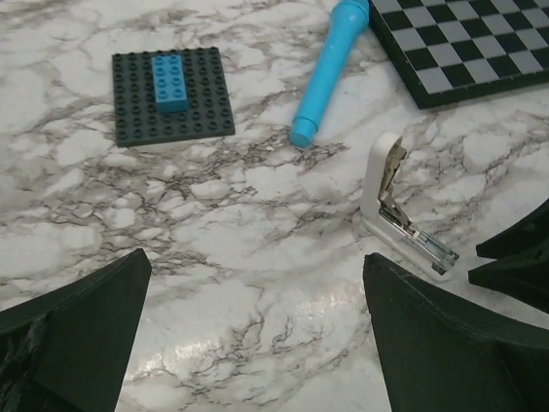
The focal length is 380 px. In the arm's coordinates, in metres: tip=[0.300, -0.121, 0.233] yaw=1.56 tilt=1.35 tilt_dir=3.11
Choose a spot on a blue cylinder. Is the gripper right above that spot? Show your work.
Blue cylinder: at (350, 14)
Spot straight below the gripper: (237, 344)
Error right in the picture ≈ 0.124 m
Error up in the picture ≈ 0.385 m
Picture right, in the arm's axes = (cos(yaw), sin(yaw)) = (cos(1.56), sin(1.56)) = (0.011, 1.000)
Picture up, in the arm's axes = (-sin(yaw), cos(yaw)) = (-1.000, 0.011)
Move = error right × picture right + error up × picture up = 0.124 × (0.011, 1.000) + 0.385 × (-1.000, 0.011) = (-0.384, 0.128) m
New position = tip + move = (0.300, -0.121) + (-0.384, 0.128) = (-0.084, 0.007) m
Length of the move = √((-0.384)² + 0.128²) = 0.405 m
Lined up (within 0.02 m)? 0.405 ≥ 0.02, so no
